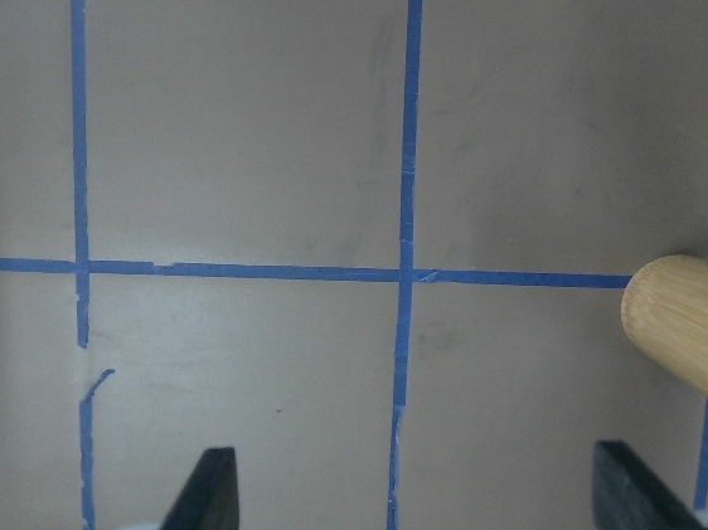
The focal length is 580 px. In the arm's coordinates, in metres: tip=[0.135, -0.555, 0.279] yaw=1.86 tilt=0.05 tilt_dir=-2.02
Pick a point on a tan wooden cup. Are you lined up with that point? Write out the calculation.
Tan wooden cup: pixel (685, 302)
Where the gripper would land: (398, 300)
Error right in the picture ~ 0.174 m
Error up in the picture ~ 0.010 m
Picture right, in the arm's axes = (cos(yaw), sin(yaw)) = (cos(1.86), sin(1.86)) = (-0.285, 0.958)
Picture up, in the arm's axes = (-sin(yaw), cos(yaw)) = (-0.958, -0.285)
Move = error right * picture right + error up * picture up = 0.174 * (-0.285, 0.958) + 0.010 * (-0.958, -0.285) = (-0.059, 0.164) m
Goal = tip + move = (0.135, -0.555) + (-0.059, 0.164) = (0.076, -0.391) m
Length of the move = sqrt((-0.059)**2 + 0.164**2) = 0.174 m
Lined up (within 0.02 m)? 0.174 >= 0.02, so no
